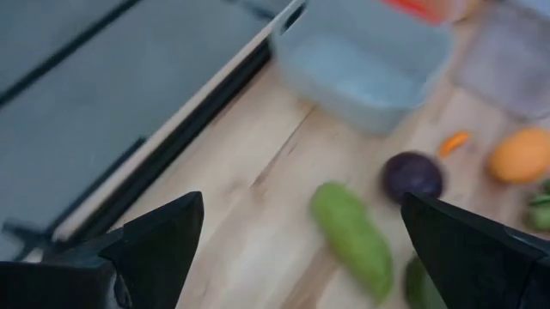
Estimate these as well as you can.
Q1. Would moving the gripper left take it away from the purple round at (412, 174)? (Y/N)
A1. Y

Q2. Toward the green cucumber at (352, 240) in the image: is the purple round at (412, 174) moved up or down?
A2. down

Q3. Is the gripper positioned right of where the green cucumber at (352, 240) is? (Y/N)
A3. N

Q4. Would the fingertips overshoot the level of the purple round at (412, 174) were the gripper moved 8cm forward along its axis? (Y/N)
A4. N

